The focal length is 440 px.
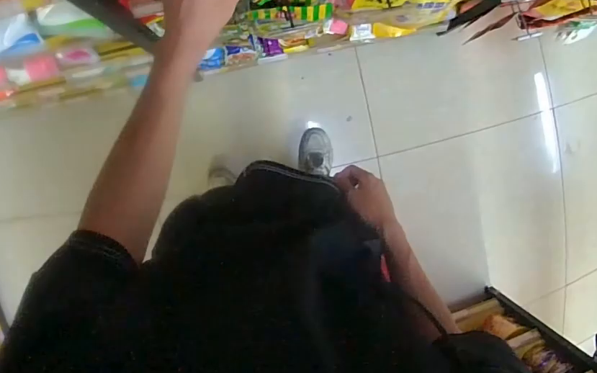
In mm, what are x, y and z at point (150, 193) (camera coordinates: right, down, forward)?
(-145, 10, 422)

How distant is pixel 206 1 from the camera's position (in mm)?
399

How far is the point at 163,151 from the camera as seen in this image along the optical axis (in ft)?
1.374

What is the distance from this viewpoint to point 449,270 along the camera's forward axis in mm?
1678

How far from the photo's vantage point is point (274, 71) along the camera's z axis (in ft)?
4.846

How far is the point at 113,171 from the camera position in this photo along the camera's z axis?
0.406 meters

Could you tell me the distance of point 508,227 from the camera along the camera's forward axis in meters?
1.693

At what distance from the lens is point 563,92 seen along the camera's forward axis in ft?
5.381

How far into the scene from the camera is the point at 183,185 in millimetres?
1474

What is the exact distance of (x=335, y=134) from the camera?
155.9cm
